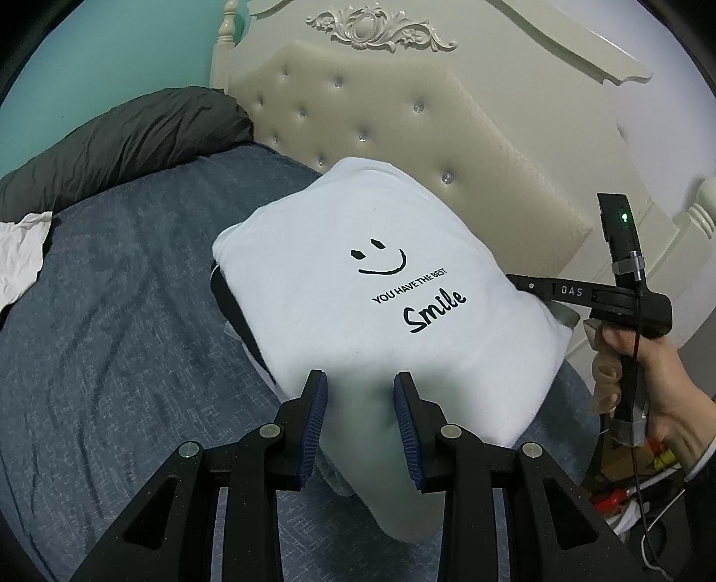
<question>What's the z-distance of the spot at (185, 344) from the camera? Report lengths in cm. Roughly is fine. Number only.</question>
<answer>29</answer>
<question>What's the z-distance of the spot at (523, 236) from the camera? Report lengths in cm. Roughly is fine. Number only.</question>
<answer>36</answer>
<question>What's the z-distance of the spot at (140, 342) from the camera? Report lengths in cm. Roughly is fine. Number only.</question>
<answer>27</answer>
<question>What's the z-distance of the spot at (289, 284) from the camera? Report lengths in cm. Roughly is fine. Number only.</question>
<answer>16</answer>
